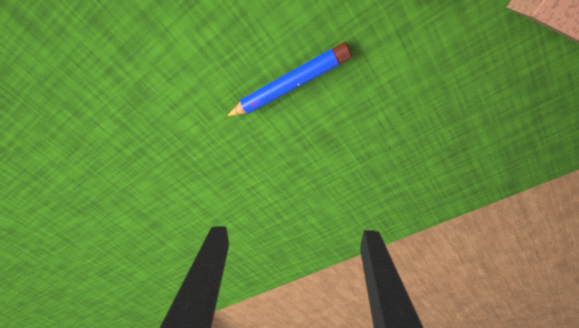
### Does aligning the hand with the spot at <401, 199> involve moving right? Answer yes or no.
yes

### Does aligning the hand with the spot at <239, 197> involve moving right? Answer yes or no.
no

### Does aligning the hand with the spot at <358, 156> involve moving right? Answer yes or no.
yes

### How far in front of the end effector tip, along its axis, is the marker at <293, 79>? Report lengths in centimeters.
around 15.3 cm

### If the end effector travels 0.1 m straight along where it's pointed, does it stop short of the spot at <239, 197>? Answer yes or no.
yes

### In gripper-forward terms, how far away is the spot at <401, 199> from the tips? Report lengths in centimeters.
around 16.3 cm

